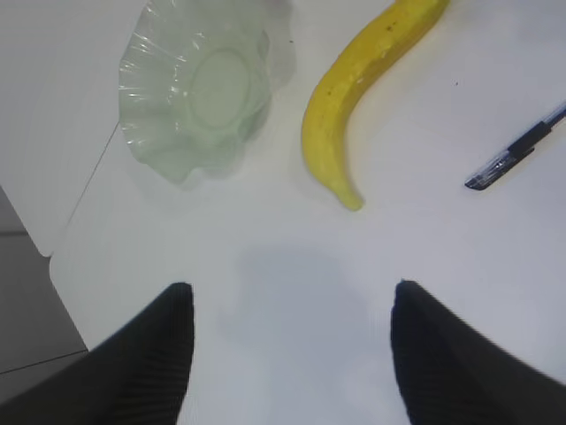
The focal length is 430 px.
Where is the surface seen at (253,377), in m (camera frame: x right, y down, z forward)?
(-0.032, 0.188, 0.461)

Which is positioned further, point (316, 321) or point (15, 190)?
point (15, 190)

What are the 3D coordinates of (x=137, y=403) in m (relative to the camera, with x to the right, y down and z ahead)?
(-0.027, 0.038, 0.081)

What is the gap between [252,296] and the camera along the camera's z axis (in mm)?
467

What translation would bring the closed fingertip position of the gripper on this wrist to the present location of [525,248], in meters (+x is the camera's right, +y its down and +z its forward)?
(0.176, 0.005, 0.203)

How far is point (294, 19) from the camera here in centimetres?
45.2

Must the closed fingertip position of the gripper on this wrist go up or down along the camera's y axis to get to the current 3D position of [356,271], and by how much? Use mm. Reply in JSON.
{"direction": "down", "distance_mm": 35}

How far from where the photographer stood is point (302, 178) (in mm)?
437

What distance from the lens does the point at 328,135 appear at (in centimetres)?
38.5

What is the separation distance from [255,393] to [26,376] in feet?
2.96

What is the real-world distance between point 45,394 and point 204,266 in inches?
17.62

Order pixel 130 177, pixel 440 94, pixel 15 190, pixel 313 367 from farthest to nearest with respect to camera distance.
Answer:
1. pixel 15 190
2. pixel 130 177
3. pixel 313 367
4. pixel 440 94

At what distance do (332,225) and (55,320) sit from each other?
3.712 ft

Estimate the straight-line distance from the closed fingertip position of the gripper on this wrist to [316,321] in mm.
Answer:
314

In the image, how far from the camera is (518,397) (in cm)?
6.7

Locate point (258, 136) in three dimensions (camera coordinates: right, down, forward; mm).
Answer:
(-27, -67, 473)

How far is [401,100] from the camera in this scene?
383 millimetres

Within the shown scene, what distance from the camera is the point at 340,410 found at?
15.82 inches

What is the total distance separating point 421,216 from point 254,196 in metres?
0.18

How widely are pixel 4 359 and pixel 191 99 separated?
0.95 metres

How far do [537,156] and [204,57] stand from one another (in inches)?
14.51

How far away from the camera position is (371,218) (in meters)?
0.39

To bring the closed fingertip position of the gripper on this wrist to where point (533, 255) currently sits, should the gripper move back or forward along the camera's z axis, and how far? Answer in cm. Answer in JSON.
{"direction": "forward", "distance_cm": 20.0}

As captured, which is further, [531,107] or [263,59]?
[263,59]

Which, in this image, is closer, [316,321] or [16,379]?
[316,321]

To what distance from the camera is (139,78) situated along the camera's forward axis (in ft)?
1.75

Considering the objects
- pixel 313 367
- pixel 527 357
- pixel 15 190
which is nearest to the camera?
pixel 527 357
